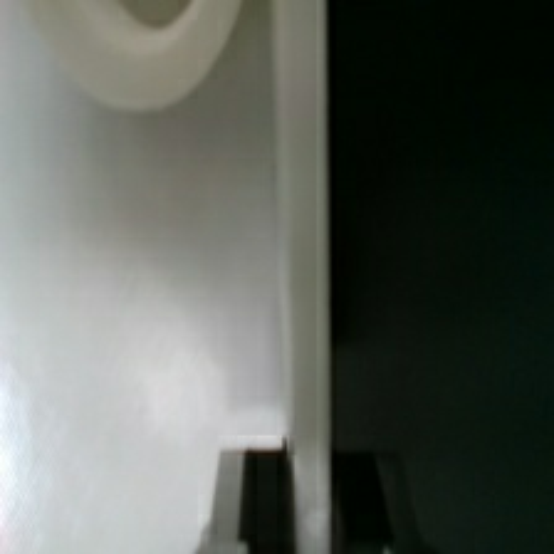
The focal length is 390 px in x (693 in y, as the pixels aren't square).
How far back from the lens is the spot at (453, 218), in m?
I'd say 0.10 meters.

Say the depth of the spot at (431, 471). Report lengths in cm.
12 centimeters.

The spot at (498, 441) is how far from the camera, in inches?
I'd say 5 inches.

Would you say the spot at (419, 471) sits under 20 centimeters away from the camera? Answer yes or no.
yes

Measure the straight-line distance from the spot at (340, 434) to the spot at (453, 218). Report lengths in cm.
That's roughly 5 centimeters.

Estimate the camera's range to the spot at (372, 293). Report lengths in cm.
About 10 centimeters.

